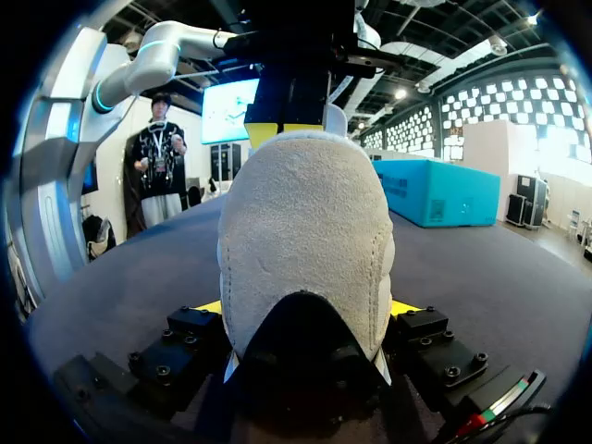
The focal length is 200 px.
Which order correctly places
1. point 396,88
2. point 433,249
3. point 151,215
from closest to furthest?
point 433,249, point 151,215, point 396,88

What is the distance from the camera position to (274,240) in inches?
2.52

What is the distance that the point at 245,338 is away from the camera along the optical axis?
6.2 centimetres

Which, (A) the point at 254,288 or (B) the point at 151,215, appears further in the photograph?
(B) the point at 151,215

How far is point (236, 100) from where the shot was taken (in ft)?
4.96

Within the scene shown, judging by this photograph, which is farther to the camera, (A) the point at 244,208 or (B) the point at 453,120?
(B) the point at 453,120

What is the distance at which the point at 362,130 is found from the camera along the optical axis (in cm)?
595.9

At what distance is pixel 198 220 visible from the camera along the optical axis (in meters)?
0.43

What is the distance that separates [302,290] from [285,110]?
86 mm

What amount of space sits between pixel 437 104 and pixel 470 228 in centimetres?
636.9

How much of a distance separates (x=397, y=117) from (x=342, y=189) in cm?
752.3

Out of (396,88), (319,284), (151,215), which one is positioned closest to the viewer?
(319,284)

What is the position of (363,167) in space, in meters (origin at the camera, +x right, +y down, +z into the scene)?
(0.021, -0.023, 0.070)

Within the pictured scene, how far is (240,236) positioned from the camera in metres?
0.07

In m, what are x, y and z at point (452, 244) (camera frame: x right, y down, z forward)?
(0.247, 0.030, 0.268)

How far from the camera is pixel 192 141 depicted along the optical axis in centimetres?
366.4

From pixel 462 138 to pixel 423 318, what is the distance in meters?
6.08

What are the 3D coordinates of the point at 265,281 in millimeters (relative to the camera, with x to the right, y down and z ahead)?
(-15, 18, 63)

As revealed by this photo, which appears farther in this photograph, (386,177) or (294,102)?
(386,177)

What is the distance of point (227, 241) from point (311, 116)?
7.2 cm

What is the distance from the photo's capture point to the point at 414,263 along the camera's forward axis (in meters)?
0.22

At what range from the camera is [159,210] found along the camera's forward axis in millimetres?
1360

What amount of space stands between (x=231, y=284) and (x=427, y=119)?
685.8 cm
